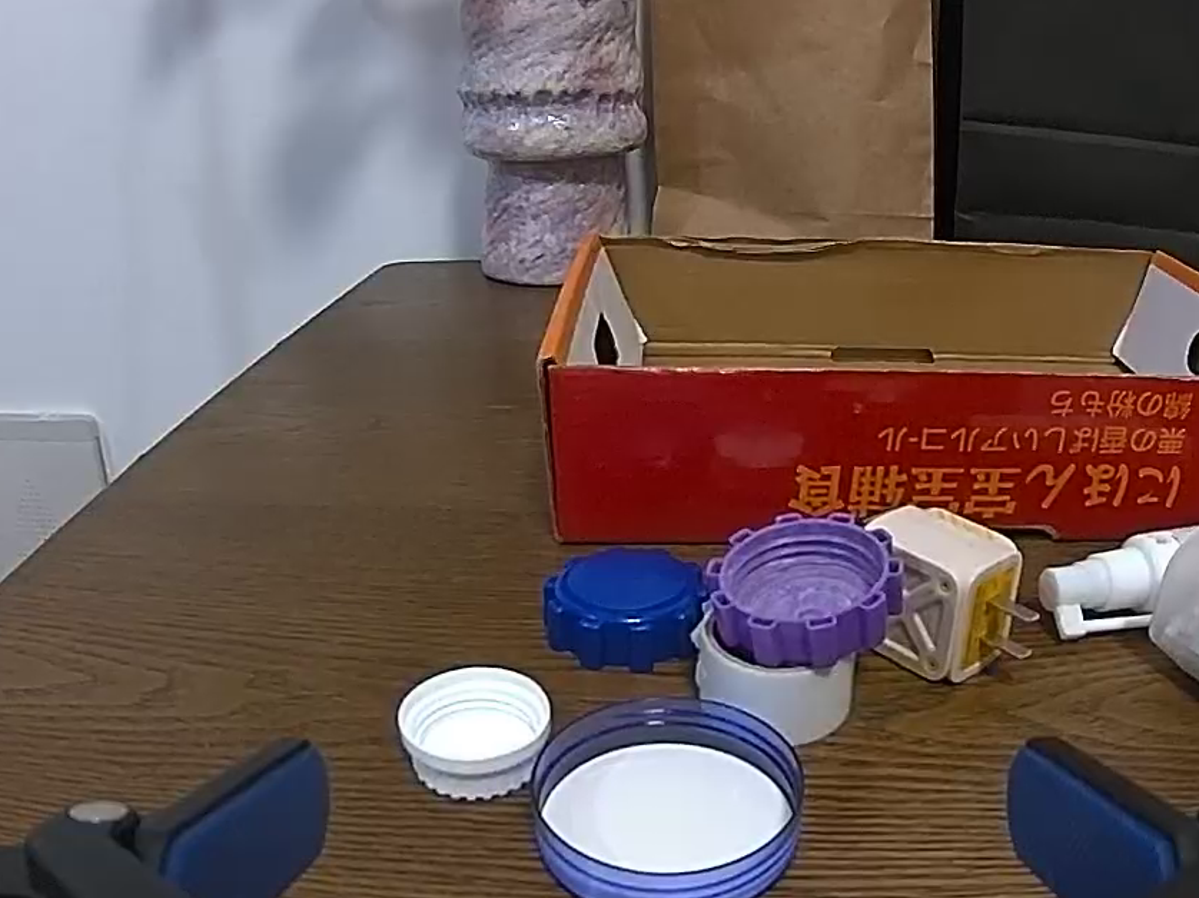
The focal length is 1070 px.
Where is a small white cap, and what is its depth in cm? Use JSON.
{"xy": [474, 729], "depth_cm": 28.1}
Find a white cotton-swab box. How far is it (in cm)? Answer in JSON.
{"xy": [776, 697], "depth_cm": 29.2}
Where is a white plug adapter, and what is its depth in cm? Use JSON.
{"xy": [946, 591], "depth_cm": 31.1}
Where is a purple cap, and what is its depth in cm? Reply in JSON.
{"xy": [803, 591], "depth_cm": 29.7}
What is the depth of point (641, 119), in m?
0.749
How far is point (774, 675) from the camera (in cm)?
29.0
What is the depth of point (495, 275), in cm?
78.3
